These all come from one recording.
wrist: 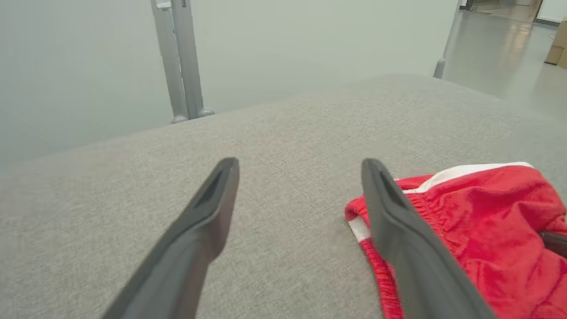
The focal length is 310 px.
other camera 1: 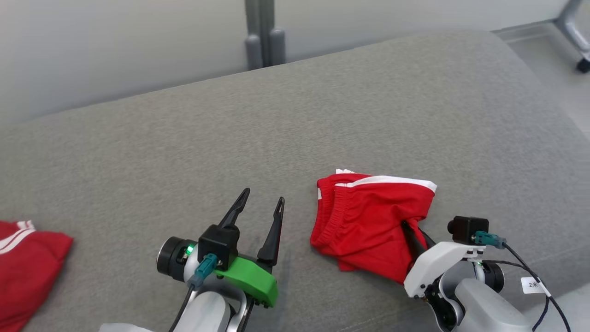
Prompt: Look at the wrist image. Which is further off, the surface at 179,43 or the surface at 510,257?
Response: The surface at 179,43

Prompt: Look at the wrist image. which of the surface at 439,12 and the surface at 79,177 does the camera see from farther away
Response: The surface at 439,12

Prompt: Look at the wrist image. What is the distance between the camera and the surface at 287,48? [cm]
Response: 78.7 cm

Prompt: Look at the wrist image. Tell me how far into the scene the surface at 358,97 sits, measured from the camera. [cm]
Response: 49.9 cm

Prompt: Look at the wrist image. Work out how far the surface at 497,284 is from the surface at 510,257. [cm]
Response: 2.5 cm

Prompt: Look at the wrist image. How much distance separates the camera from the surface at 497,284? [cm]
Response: 19.1 cm

